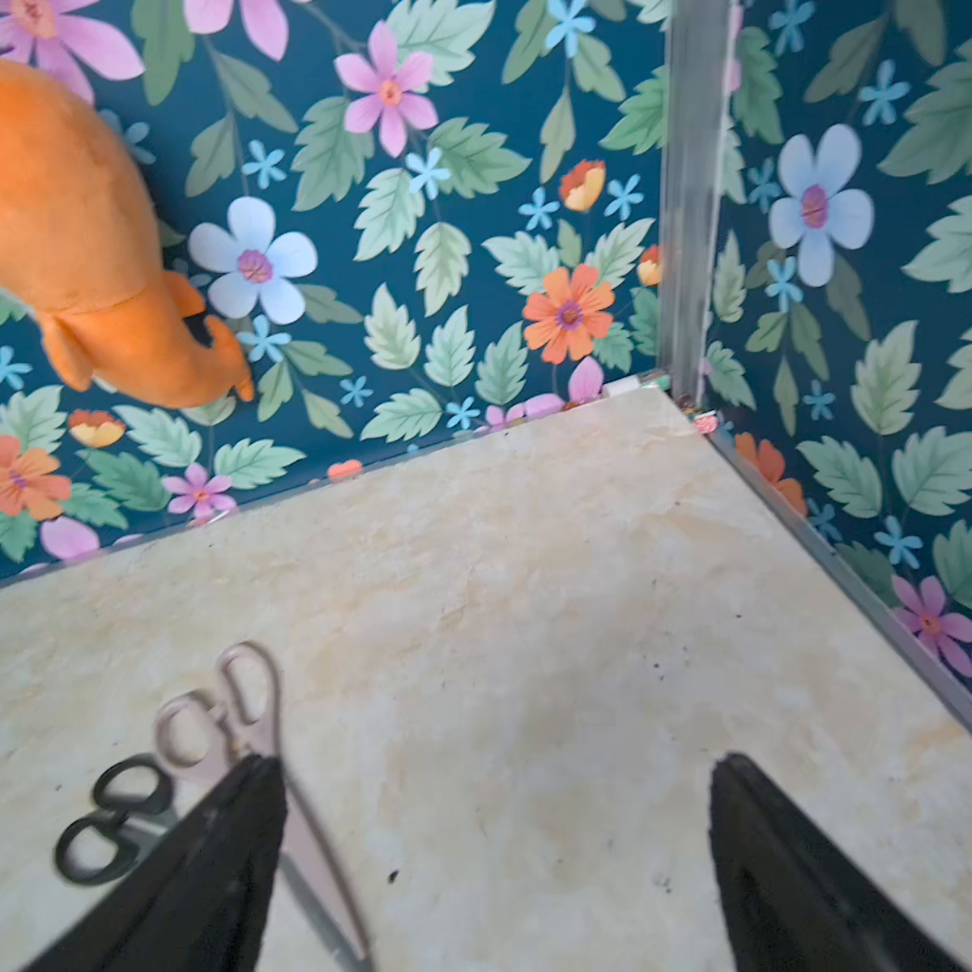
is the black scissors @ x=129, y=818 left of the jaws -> yes
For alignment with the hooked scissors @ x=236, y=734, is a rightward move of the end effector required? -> no
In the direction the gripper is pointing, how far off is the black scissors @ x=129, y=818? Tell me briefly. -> Roughly 13.3cm ahead of the tips.
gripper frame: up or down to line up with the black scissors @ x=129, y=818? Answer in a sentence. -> To aim directly at the black scissors @ x=129, y=818, the end effector must shift, in its own frame, down.
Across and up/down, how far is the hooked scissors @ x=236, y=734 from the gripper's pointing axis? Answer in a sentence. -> Move the gripper 14.6cm to the left and 19.1cm down.
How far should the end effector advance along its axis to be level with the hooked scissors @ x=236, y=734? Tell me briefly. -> About 16.9cm along the axis.
